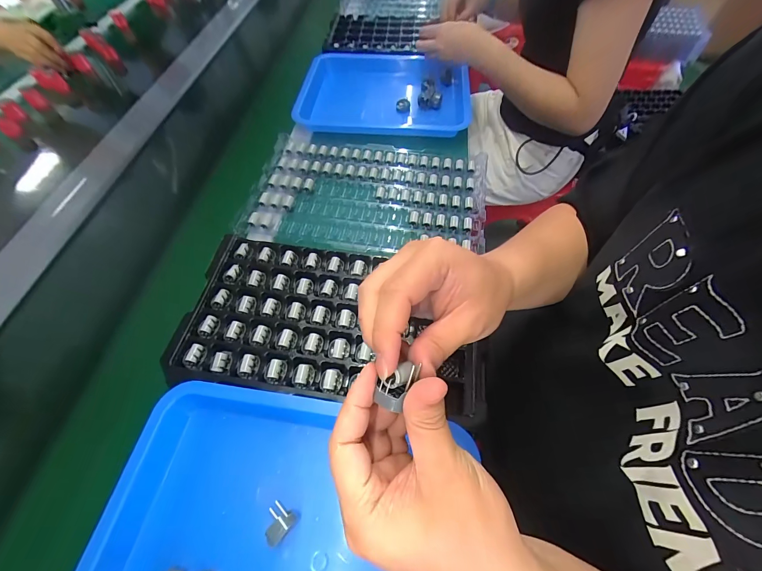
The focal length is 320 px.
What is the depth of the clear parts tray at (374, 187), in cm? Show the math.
Edge pixels: (236, 219), (484, 221)
Physical size ≈ 39.1 cm
Size in pixels = √((484 − 236)² + (221 − 219)²) = 248 px
Depth = focal length × physical size ÷ size in pixels = 320 × 39.1 ÷ 248 = 50.5 cm
